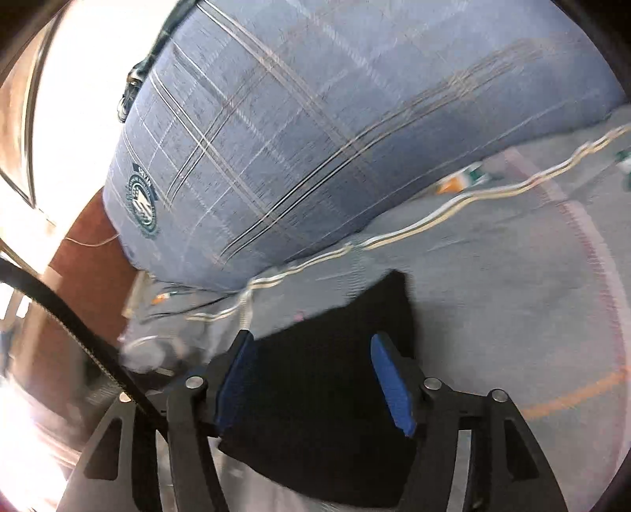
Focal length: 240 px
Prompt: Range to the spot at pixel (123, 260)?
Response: 23.1 in

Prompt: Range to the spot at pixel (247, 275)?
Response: 17.2 in

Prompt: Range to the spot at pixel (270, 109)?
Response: 9.3 in

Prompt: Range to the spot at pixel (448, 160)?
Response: 8.8 in

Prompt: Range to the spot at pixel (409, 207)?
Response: 10.5 in

